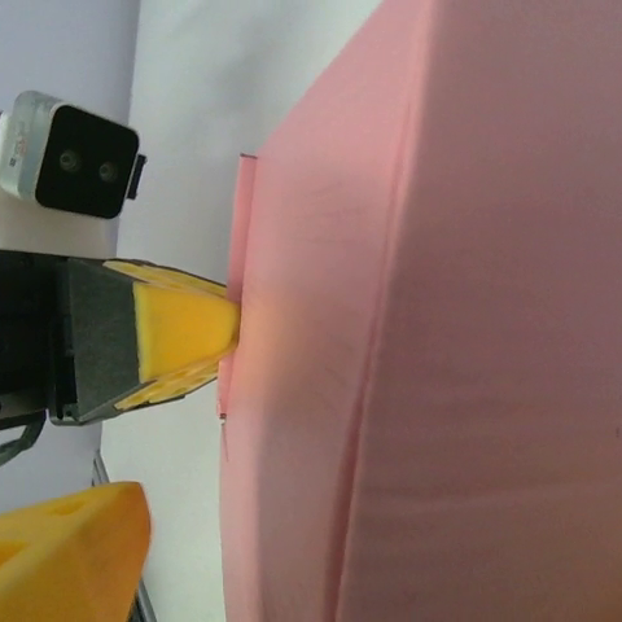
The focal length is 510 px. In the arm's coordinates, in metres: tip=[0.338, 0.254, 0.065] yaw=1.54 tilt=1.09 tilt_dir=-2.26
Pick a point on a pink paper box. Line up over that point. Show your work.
Pink paper box: pixel (472, 217)
Where the gripper would land: (374, 502)
Error right in the image ≈ 0.040 m
Error up in the image ≈ 0.041 m
Image right, in the arm's axes = (cos(yaw), sin(yaw)) = (cos(1.54), sin(1.54)) = (0.031, 1.000)
Image up, in the arm's axes = (-sin(yaw), cos(yaw)) = (-1.000, 0.031)
Move = error right · image right + error up · image up = 0.040 · (0.031, 1.000) + 0.041 · (-1.000, 0.031) = (-0.040, 0.041) m
Goal = tip + move = (0.338, 0.254) + (-0.040, 0.041) = (0.298, 0.295) m
Length of the move = √((-0.040)² + 0.041²) = 0.057 m
Lined up before moving (within 0.02 m)? 0.057 ≥ 0.02, so no
